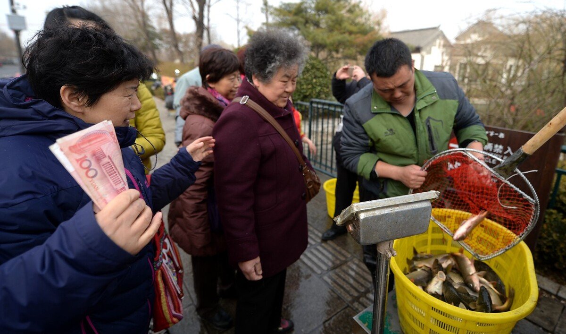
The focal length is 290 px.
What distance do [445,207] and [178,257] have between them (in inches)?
84.3

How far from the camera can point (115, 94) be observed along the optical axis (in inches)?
40.7

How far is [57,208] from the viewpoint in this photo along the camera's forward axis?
0.89 m

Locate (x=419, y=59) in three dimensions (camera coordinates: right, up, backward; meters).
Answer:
(16.94, 13.28, -35.66)

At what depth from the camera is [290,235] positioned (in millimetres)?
1879

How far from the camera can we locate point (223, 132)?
1.62 m

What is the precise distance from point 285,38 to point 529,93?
4775 mm

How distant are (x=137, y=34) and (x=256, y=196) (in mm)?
35626

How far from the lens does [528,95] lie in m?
4.53

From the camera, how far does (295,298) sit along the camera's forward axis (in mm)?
2660

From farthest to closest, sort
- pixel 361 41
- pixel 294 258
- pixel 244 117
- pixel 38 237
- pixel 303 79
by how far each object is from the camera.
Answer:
pixel 361 41 > pixel 303 79 > pixel 294 258 > pixel 244 117 > pixel 38 237

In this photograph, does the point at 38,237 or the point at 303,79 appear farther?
the point at 303,79

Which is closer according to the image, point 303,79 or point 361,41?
point 303,79

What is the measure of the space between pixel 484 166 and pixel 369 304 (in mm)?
1675

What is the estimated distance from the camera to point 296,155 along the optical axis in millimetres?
1876

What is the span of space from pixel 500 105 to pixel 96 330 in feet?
19.1

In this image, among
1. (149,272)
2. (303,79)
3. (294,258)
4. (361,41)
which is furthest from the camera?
(361,41)

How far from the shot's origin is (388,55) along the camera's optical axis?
71.9 inches

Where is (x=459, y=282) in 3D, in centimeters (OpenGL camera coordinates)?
(112, -73, -182)

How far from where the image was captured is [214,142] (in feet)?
5.44

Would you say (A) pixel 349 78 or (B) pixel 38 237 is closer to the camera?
(B) pixel 38 237

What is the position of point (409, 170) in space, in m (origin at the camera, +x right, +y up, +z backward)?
(0.82, -0.02, -1.87)

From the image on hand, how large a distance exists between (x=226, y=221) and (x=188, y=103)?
3.19 feet
